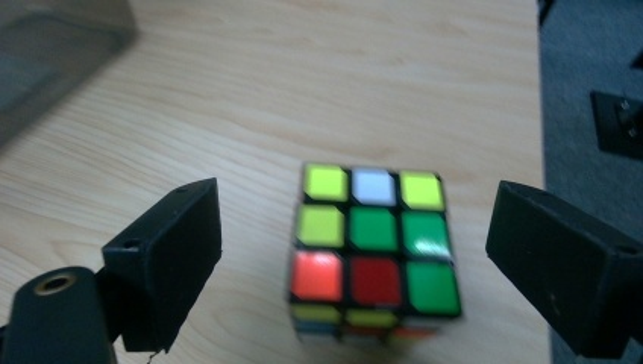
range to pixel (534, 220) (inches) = 2.9
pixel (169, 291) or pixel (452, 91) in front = pixel (169, 291)
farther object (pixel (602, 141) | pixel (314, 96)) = pixel (602, 141)
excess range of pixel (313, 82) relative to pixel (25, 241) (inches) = 3.1
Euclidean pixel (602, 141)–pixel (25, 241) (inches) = 55.5
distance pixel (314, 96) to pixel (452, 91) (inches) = 4.1
